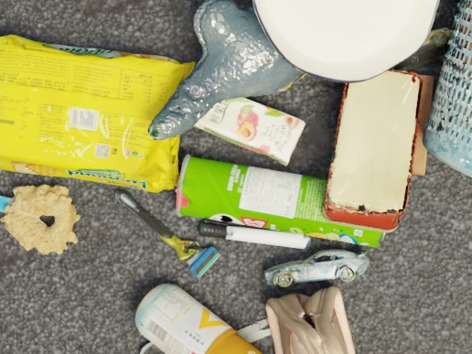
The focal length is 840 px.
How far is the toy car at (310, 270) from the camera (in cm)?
95.4
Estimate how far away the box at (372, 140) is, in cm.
89.1
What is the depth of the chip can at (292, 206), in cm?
94.7
